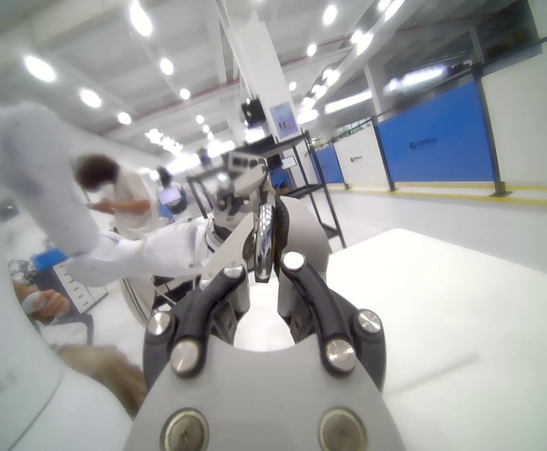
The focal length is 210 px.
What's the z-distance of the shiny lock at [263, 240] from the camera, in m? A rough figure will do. ~0.12 m.
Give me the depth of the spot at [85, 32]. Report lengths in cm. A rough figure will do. ~292 cm.
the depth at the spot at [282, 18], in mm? ~4085 mm.
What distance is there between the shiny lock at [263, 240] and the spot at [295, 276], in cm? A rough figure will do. ~4 cm.
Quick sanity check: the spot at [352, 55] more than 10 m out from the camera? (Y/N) N.
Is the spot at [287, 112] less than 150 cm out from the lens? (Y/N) N.
